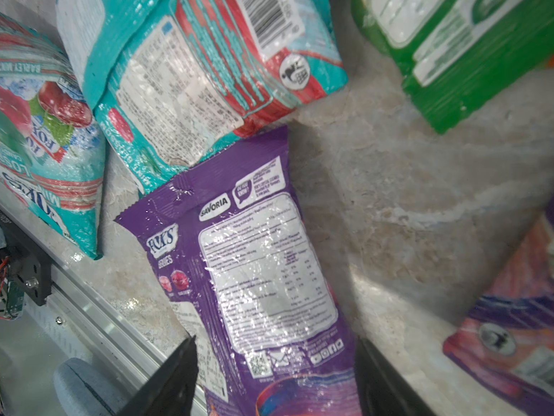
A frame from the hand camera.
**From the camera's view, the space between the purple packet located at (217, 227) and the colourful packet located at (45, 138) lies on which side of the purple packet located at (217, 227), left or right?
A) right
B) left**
B) left

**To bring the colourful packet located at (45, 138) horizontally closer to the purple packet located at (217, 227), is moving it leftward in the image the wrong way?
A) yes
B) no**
A) yes

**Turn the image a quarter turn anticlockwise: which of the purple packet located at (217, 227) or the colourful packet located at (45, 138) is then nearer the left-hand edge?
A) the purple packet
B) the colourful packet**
B) the colourful packet

